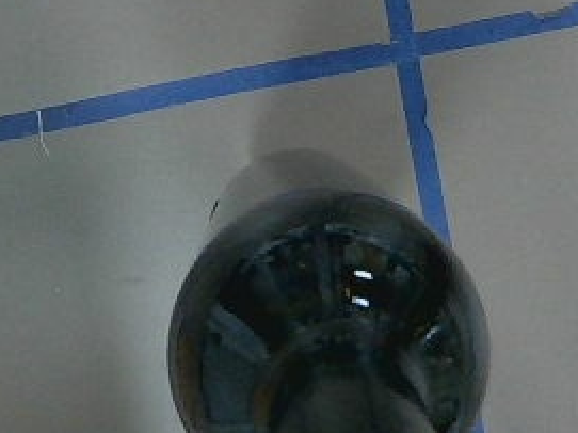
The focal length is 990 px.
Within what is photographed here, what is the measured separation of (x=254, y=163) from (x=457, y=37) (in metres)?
0.10

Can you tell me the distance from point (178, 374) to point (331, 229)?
4.9 centimetres

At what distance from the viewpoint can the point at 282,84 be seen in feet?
1.34

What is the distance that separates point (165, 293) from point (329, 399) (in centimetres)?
26.3

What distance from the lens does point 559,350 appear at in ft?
1.40

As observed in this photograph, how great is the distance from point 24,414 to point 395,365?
0.28 metres

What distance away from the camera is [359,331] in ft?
0.65

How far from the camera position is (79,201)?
0.42 meters

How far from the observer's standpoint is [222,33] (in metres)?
0.40

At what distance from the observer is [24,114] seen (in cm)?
41.0

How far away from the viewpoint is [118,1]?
15.83 inches

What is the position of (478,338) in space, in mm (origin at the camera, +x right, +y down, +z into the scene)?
(43, 27, 225)

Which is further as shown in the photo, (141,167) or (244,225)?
(141,167)

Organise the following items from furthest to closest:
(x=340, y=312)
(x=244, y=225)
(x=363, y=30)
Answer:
(x=363, y=30), (x=244, y=225), (x=340, y=312)

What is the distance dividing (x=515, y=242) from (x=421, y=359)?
221mm

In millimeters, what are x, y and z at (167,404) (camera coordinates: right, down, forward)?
(-52, 80, 432)

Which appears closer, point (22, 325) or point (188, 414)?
point (188, 414)

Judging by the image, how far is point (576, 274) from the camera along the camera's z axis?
422mm

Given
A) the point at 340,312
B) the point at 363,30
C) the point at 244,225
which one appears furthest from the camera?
the point at 363,30

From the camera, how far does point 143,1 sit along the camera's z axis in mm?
402

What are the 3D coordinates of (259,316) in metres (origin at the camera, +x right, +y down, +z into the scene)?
(-0.006, 0.021, 0.209)

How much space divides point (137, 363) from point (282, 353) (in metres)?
0.24
